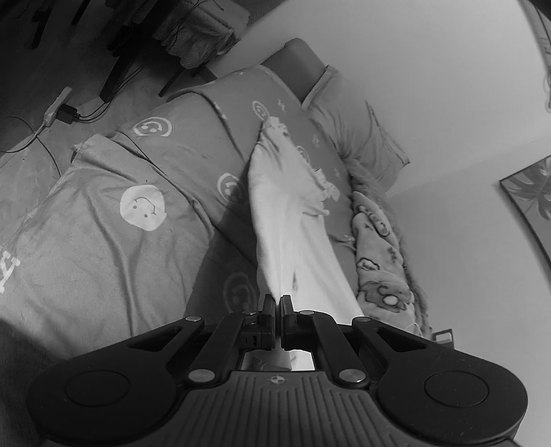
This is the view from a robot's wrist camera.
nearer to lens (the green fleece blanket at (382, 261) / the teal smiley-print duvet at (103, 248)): the teal smiley-print duvet
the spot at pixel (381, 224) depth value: 92.9 cm
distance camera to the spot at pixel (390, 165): 123.2 cm
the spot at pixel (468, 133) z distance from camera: 111.5 cm
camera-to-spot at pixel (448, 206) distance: 118.2 cm
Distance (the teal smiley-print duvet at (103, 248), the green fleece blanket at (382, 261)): 84.6 cm
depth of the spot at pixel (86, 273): 22.3 cm
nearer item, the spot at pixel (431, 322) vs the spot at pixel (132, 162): the spot at pixel (132, 162)
